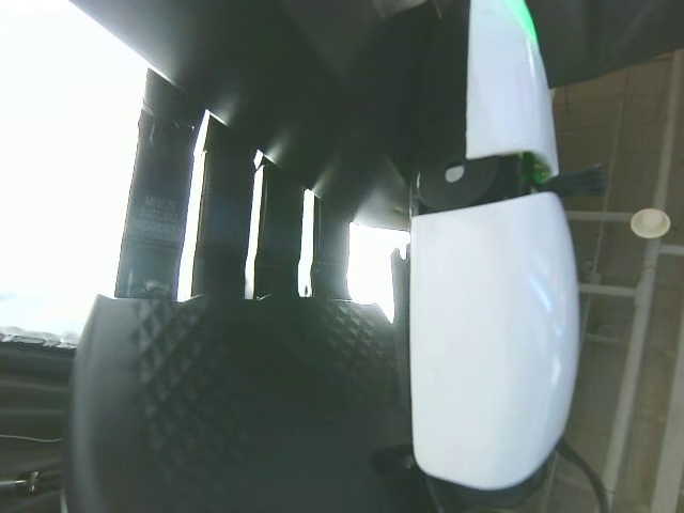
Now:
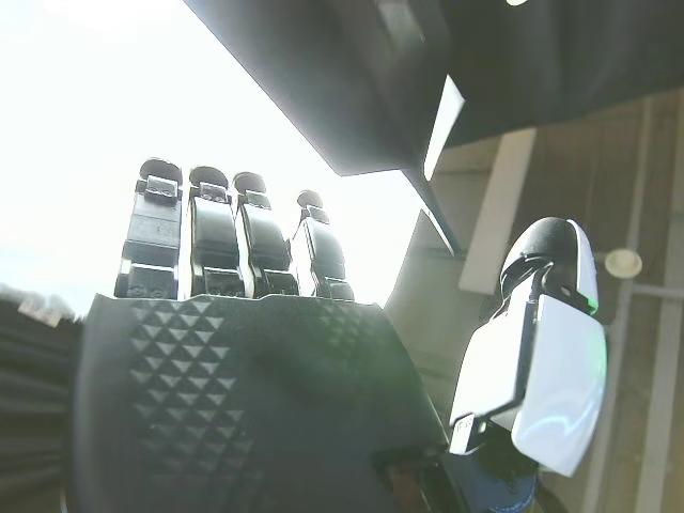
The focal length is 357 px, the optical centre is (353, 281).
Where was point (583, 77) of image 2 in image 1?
[612, 29]
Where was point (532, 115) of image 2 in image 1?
[555, 74]
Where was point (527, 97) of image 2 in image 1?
[549, 55]
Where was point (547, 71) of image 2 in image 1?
[572, 24]
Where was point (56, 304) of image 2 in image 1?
[72, 339]
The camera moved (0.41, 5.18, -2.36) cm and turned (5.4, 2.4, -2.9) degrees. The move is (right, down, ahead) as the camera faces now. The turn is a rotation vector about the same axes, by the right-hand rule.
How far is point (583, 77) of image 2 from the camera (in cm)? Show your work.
In image 1: (612, 29)
Lens distortion: too large to triangulate
Depth by eye ≈ 95.1 cm
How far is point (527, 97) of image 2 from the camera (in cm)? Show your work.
In image 1: (549, 55)
Lens distortion: too large to triangulate
Depth by eye ≈ 103.1 cm
